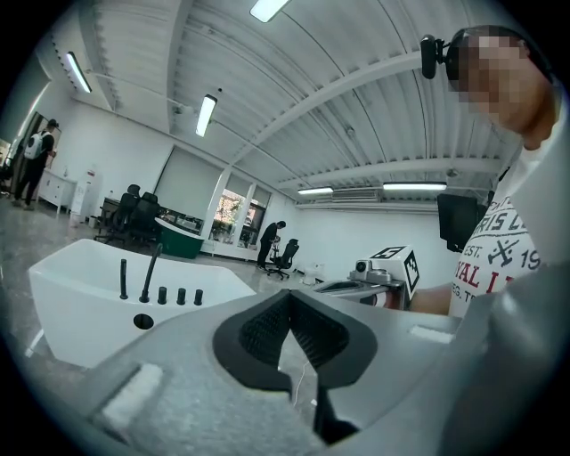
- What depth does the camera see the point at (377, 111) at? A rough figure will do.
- 4 ft.
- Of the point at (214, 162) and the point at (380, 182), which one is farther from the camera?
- The point at (214, 162).
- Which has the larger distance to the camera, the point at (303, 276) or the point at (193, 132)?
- The point at (303, 276).
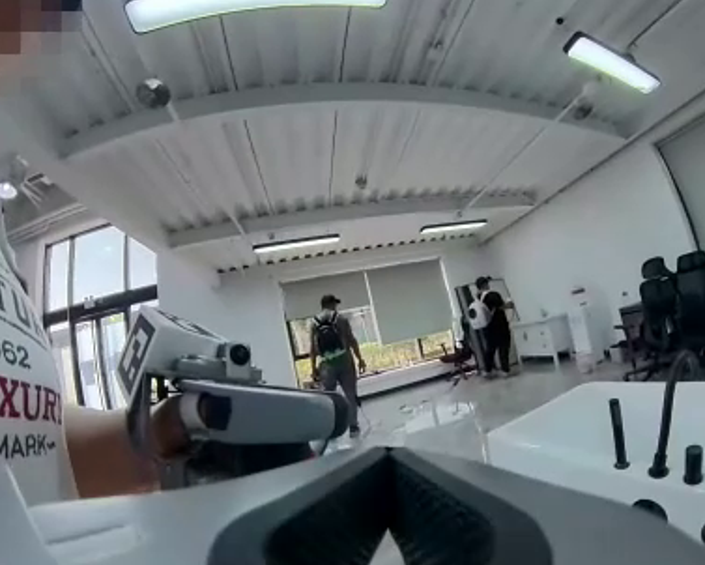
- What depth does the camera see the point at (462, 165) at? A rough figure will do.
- 10 ft.
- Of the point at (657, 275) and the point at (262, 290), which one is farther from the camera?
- The point at (262, 290).
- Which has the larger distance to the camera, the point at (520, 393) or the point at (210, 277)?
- The point at (210, 277).
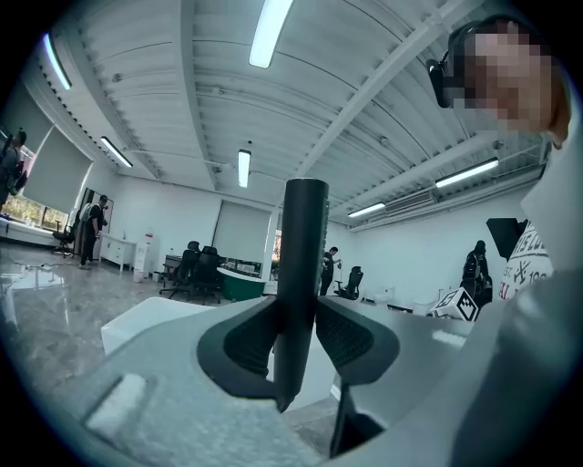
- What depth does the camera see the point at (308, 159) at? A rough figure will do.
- 7 ft.
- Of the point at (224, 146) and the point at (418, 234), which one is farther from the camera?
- The point at (418, 234).
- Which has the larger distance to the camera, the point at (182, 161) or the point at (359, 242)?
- The point at (359, 242).
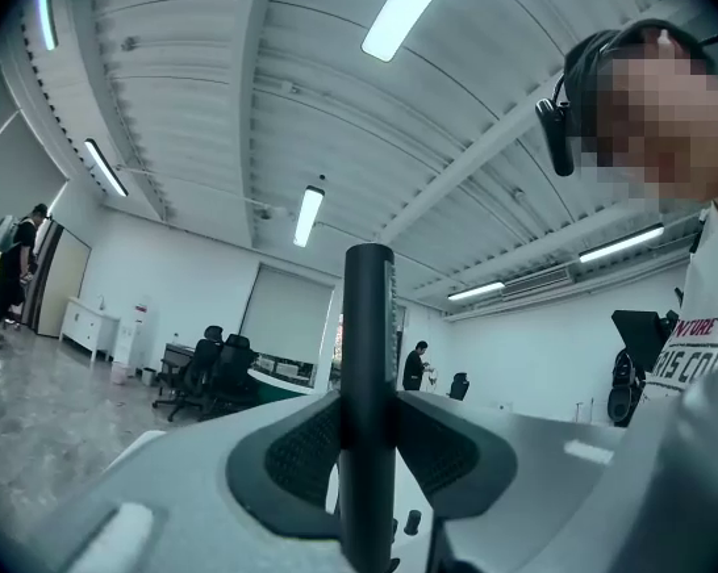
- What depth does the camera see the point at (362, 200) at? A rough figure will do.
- 7 ft.
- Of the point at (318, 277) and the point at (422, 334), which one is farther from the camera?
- The point at (422, 334).
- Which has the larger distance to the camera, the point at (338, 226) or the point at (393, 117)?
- The point at (338, 226).
